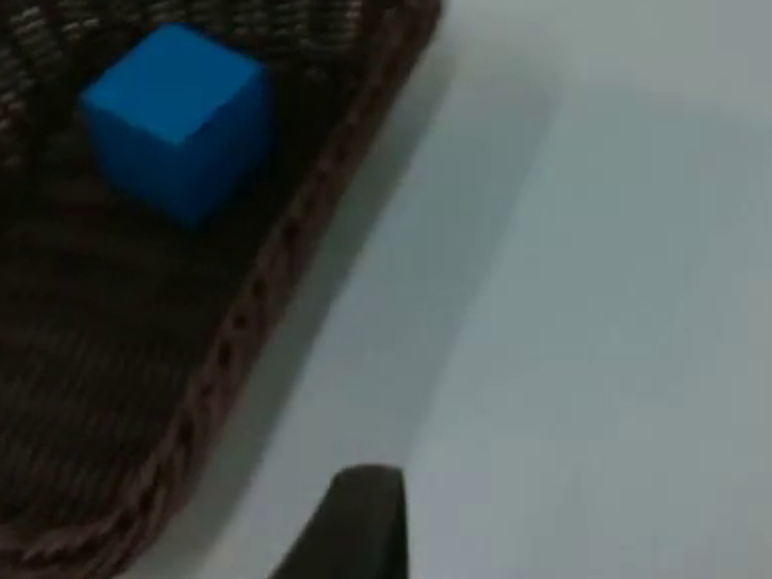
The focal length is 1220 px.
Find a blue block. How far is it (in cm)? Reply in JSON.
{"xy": [179, 117], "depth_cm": 46.5}
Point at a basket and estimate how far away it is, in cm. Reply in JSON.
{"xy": [37, 348], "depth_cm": 46.9}
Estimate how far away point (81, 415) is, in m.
0.450
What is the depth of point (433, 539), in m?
0.420
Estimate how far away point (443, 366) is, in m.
0.466
